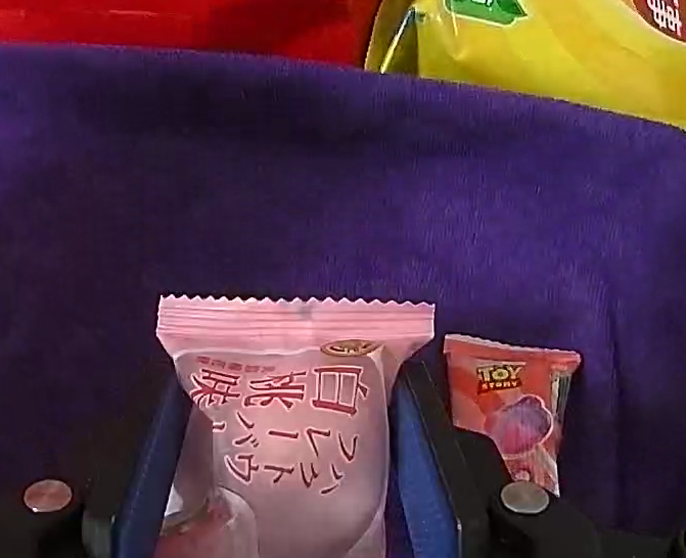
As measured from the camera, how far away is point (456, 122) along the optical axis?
0.615 feet

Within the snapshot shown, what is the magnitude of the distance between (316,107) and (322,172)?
2.1 cm

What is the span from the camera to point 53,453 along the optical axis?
15.9cm

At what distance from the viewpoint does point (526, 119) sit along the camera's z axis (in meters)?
0.183

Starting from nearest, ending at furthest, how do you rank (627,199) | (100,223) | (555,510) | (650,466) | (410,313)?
(555,510)
(410,313)
(650,466)
(627,199)
(100,223)

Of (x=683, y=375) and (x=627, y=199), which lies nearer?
(x=683, y=375)

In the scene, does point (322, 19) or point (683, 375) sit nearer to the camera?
point (683, 375)

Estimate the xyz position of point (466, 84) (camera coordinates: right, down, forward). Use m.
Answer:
(0.041, -0.063, 0.198)

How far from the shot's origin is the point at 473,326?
176 millimetres

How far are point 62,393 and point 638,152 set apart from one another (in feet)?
0.607

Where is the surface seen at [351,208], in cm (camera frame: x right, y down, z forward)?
(0.3, -2.2, 19.8)

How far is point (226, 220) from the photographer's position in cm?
19.8

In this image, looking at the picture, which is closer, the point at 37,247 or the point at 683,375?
the point at 683,375

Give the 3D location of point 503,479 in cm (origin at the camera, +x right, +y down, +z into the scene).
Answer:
(2.3, 2.9, 8.7)

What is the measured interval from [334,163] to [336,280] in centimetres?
4.1

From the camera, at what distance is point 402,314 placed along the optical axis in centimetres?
11.8

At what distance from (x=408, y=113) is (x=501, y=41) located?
4.1 cm

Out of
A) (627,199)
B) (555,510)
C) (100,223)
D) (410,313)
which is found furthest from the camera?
(100,223)

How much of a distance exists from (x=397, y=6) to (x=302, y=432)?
0.152 m

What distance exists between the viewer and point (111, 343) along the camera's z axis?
177 millimetres

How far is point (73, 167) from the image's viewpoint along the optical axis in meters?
0.210

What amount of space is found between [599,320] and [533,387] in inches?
1.45

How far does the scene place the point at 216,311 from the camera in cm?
11.9
